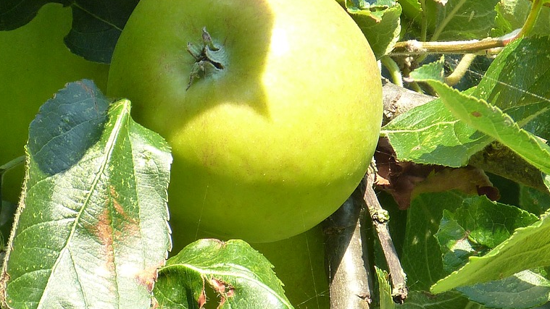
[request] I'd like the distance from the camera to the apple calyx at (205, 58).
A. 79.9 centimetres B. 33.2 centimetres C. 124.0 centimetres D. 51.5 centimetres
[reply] B. 33.2 centimetres
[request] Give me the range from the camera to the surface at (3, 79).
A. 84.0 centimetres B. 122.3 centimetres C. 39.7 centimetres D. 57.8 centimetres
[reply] C. 39.7 centimetres
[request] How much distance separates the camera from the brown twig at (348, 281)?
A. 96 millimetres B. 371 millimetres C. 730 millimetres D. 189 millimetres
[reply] B. 371 millimetres
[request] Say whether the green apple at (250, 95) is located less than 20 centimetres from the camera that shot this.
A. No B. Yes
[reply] A. No
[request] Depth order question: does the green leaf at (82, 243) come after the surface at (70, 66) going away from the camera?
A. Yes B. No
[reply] B. No
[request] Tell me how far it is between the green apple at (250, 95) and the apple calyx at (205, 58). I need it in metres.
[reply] 0.016 metres
